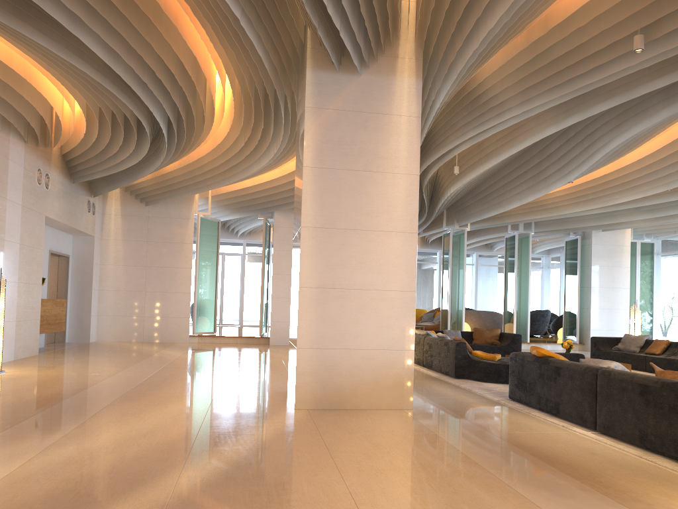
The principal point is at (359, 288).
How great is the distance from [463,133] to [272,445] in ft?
18.6

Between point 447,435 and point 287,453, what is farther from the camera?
point 447,435

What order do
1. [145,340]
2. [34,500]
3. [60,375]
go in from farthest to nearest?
1. [145,340]
2. [60,375]
3. [34,500]

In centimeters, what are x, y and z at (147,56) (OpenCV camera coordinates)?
(-232, -254, 645)

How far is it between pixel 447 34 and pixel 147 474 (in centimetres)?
473

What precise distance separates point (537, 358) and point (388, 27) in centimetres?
391

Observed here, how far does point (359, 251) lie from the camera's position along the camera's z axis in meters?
6.16

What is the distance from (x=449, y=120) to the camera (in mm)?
8596

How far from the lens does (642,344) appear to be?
12170 millimetres

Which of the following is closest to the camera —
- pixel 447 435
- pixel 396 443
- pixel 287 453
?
pixel 287 453

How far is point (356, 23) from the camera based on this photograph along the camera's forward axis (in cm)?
546

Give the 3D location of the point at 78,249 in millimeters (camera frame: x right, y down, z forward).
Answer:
(-6875, -951, 14373)

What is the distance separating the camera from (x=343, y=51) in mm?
6189

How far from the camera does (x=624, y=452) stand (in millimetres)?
4577

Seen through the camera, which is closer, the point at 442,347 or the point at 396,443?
the point at 396,443

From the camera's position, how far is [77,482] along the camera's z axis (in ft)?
11.2

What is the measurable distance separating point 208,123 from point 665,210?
35.0 feet

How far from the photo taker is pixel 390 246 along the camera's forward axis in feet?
20.4

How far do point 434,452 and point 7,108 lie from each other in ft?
26.6

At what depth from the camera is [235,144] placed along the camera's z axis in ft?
34.6

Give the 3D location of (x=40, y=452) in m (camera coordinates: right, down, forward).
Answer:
(-2.19, 1.12, 4.03)

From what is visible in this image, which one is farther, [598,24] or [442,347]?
[442,347]

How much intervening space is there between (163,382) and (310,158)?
365 centimetres
